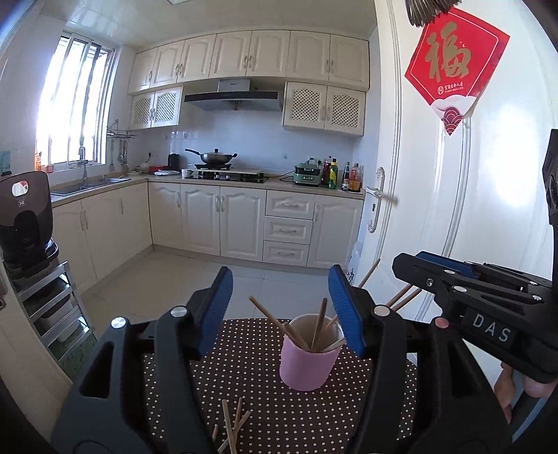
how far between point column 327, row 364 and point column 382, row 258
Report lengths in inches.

21.5 inches

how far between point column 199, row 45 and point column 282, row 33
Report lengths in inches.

32.1 inches

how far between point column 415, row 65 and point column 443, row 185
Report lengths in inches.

15.2 inches

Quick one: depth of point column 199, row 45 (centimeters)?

152.6 centimeters

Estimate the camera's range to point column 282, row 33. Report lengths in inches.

57.6 inches

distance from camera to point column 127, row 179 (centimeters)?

160.1 centimeters

